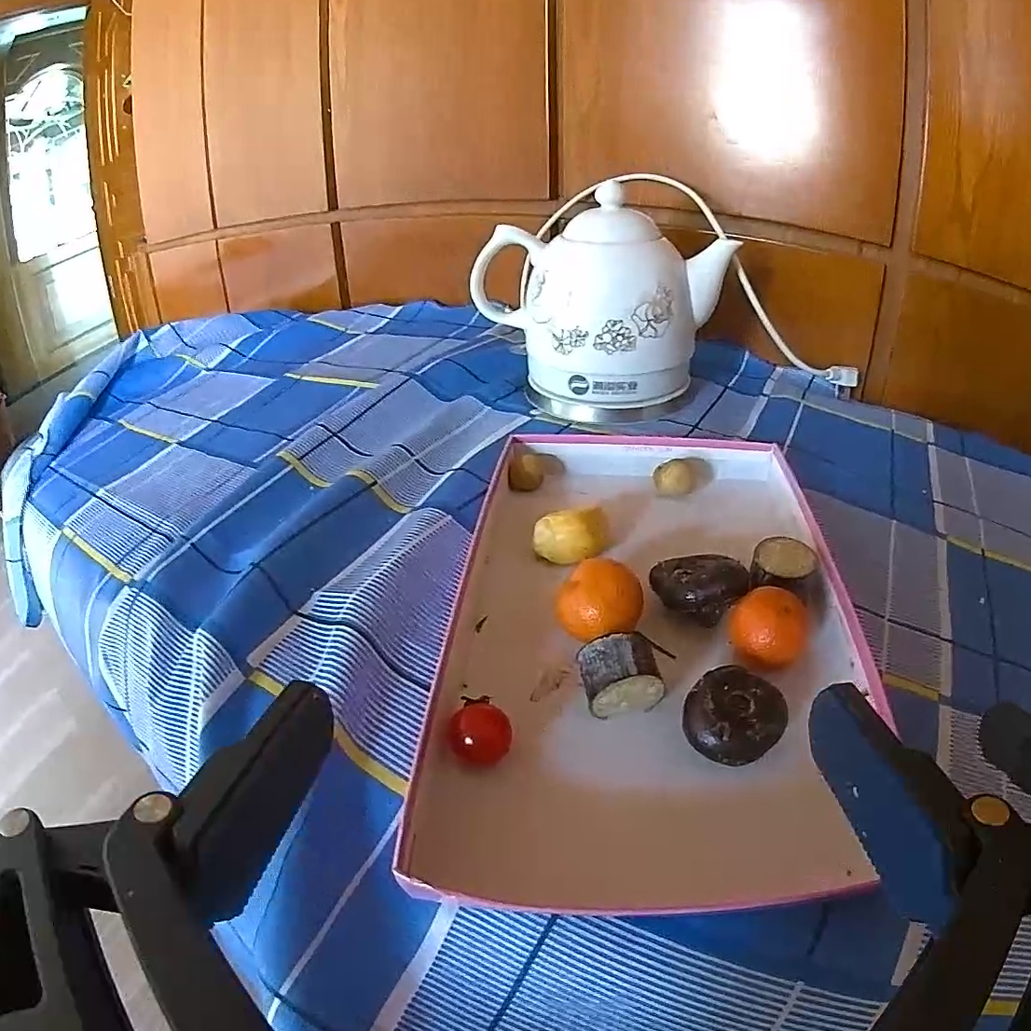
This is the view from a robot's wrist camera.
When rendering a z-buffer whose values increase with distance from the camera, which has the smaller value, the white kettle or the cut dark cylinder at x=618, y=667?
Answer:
the cut dark cylinder
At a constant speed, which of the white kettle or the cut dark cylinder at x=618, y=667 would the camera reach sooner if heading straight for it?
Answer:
the cut dark cylinder
